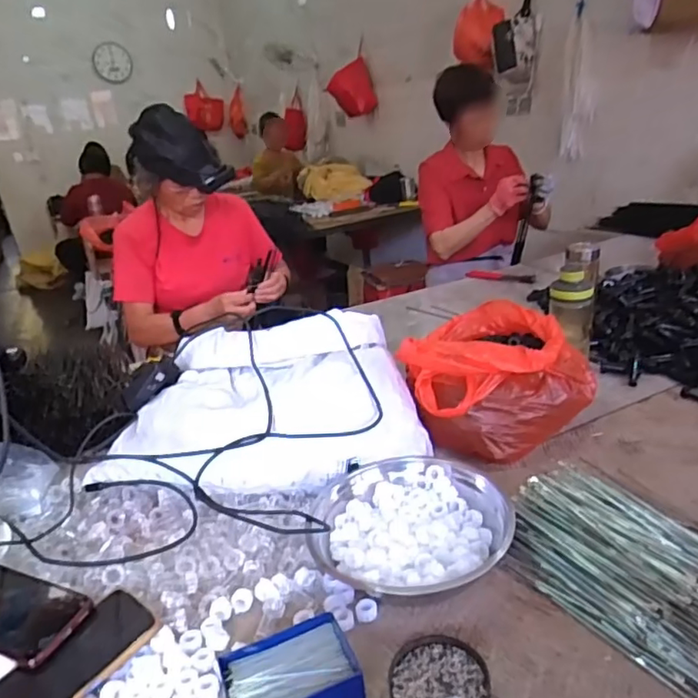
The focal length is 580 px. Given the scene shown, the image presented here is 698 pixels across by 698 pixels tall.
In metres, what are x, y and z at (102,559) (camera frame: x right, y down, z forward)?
(-0.295, 0.252, 0.690)

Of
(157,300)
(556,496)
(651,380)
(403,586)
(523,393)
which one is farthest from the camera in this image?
(157,300)

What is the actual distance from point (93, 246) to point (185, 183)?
1.294 m

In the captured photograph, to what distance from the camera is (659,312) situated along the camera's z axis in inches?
44.85

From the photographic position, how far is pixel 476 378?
81.4 centimetres

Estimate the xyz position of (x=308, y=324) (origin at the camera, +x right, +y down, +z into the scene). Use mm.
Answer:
(-59, -37, 847)

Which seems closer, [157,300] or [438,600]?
[438,600]

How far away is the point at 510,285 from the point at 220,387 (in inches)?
39.12

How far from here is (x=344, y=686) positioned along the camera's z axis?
0.480m

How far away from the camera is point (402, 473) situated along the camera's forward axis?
68.2 cm

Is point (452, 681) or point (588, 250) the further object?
point (588, 250)

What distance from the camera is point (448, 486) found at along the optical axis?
716 mm

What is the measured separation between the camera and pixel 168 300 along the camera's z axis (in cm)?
160.9

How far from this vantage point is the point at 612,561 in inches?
23.44

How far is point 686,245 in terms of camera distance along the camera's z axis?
139.2 cm

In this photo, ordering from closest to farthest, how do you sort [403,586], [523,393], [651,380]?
1. [403,586]
2. [523,393]
3. [651,380]

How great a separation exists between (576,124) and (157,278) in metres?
1.768

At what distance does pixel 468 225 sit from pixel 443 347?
1.187 meters

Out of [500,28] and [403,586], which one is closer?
[403,586]

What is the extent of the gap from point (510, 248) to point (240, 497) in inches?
63.69

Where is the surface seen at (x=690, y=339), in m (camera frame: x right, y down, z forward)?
(0.614, -0.017, 1.035)

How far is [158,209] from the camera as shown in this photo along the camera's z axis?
5.180ft

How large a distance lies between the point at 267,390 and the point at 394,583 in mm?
300
